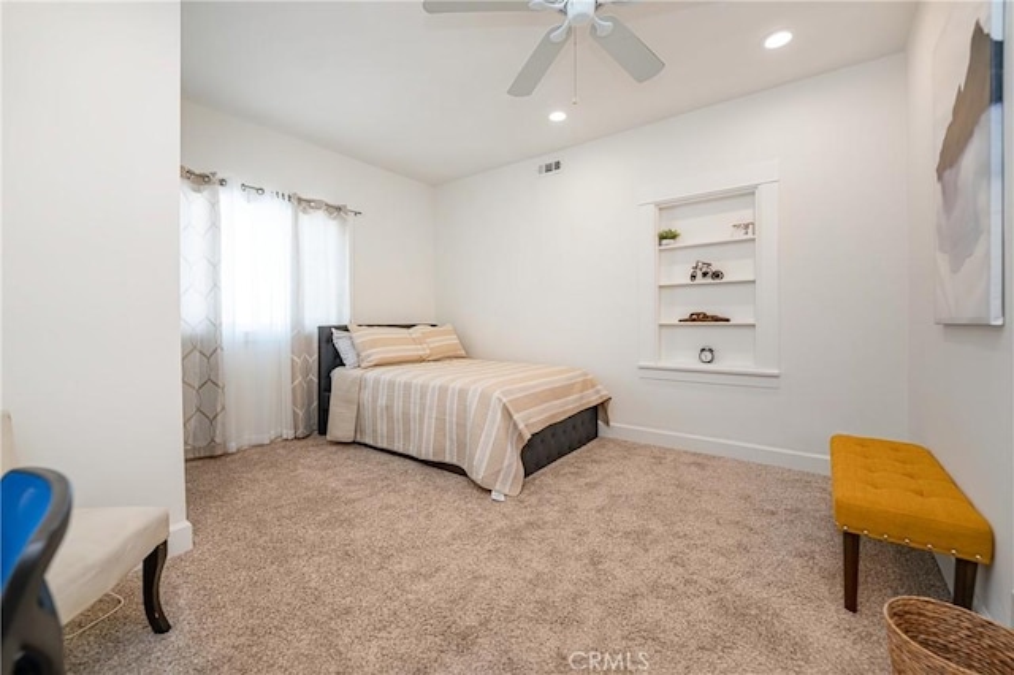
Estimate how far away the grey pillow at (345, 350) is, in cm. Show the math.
Edge pixels: (339, 329), (351, 368)
True size ≈ 36.4 cm
Size in the image = sqrt((351 - 339)^2 + (368 - 329)^2) = 41 px
Focal length ≈ 410 px
Depth = focal length * true size / size in the image = 410 * 36.4 / 41 = 364.0 cm
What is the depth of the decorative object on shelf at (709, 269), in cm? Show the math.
Edge pixels: (689, 275), (724, 274)
True size ≈ 28.0 cm
Size in the image = sqrt((724 - 689)^2 + (275 - 274)^2) = 35 px
Depth = focal length * true size / size in the image = 410 * 28.0 / 35 = 328.0 cm
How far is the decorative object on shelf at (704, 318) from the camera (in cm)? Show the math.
Edge pixels: (679, 319), (730, 318)
True size ≈ 40.5 cm
Size in the image = sqrt((730 - 679)^2 + (319 - 318)^2) = 51 px
Depth = focal length * true size / size in the image = 410 * 40.5 / 51 = 325.6 cm
